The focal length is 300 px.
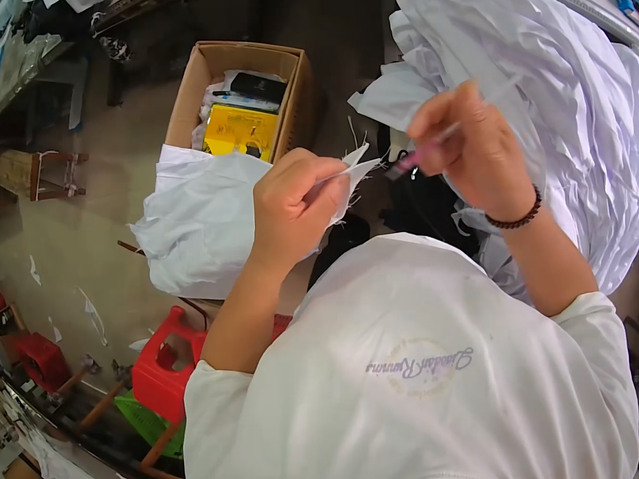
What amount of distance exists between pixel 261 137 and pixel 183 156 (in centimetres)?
19.9

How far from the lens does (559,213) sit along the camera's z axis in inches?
14.74

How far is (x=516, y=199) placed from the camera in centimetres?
17.6

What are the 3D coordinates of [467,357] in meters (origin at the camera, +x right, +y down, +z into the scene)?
(0.101, 0.080, 0.172)

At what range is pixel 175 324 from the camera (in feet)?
4.359

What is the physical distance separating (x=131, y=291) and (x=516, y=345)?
214.0 centimetres

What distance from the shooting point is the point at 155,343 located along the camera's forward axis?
1.261m

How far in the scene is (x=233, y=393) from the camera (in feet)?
0.825

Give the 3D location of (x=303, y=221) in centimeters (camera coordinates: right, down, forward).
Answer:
(-1.3, -1.4, 23.1)

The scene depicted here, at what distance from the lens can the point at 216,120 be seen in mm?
667

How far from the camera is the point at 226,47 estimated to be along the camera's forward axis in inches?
22.97

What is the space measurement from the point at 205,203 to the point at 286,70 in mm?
358

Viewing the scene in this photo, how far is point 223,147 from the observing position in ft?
2.238

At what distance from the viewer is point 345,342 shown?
0.685ft

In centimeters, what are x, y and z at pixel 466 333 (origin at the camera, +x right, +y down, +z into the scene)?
(10.7, 6.8, 18.8)

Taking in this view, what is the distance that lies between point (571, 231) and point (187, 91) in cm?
90.5
